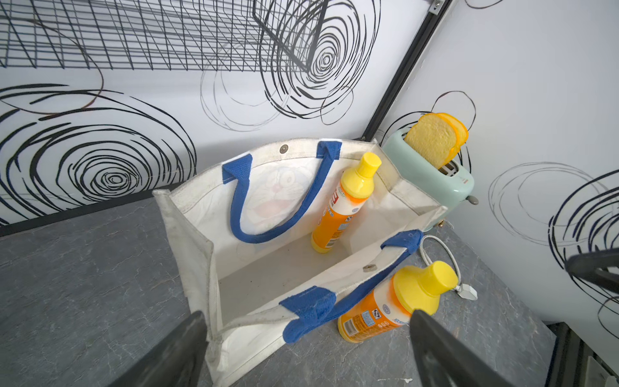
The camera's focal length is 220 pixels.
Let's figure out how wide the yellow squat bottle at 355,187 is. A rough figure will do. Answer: 49 millimetres.
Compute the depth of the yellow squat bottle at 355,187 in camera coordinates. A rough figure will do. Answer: 323 millimetres.
